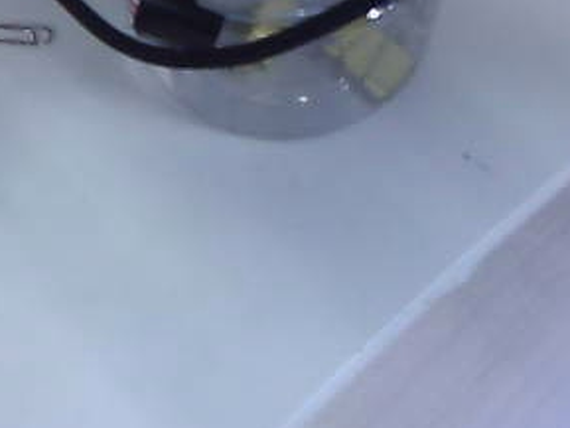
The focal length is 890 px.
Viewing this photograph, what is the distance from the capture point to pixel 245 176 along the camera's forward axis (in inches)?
10.72

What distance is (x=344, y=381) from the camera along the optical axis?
24.8cm

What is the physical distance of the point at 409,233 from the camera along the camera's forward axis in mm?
265

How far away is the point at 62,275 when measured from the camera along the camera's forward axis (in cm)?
26.0

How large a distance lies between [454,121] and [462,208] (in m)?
0.030

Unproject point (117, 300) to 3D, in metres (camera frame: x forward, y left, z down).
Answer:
(0.257, 0.048, 0.025)

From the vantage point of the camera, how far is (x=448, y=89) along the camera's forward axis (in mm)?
284

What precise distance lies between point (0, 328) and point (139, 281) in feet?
0.132

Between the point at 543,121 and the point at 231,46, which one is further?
the point at 543,121

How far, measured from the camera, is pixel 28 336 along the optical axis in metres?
0.252

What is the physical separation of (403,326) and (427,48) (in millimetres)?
94

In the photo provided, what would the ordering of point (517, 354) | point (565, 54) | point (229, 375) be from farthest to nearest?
point (517, 354), point (565, 54), point (229, 375)

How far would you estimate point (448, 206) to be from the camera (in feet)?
0.881

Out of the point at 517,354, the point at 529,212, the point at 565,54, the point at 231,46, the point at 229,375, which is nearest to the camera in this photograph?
the point at 231,46

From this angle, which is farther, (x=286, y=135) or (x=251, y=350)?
(x=286, y=135)

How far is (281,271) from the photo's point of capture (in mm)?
260

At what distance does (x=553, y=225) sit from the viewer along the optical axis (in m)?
0.330

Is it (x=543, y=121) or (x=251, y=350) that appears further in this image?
(x=543, y=121)

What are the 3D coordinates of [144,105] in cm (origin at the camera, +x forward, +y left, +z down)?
(28.2, 4.4, -3.4)

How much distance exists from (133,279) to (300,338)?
0.169 ft

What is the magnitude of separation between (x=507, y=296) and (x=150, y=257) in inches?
5.24

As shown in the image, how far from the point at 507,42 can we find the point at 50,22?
0.150 metres

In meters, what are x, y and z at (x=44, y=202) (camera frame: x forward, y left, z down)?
(0.269, 0.072, -0.004)
